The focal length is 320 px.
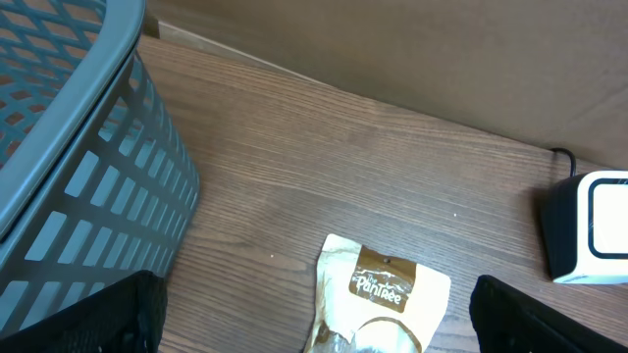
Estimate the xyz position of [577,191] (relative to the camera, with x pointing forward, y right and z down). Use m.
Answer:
(0.335, 0.279, 0.015)

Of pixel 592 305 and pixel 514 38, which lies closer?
pixel 514 38

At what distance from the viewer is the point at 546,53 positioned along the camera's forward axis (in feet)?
1.067

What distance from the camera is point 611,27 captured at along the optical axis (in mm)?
283

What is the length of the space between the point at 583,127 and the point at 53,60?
62.4 centimetres

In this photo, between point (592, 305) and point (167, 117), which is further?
point (592, 305)

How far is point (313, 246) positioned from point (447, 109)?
27.2 cm

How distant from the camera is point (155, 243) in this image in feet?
0.991

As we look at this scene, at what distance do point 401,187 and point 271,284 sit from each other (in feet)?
0.681

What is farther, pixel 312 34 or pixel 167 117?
pixel 312 34

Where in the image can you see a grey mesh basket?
(69, 167)

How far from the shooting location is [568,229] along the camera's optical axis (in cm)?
34.8

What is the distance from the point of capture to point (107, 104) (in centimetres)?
16.0

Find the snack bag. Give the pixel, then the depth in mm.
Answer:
(378,304), 352 mm

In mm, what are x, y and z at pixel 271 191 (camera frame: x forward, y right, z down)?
(420, -58, 19)

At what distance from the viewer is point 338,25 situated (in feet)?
1.293

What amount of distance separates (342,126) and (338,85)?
7.7 centimetres

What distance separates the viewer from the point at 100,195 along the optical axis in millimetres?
195

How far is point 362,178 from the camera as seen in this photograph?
16.87 inches
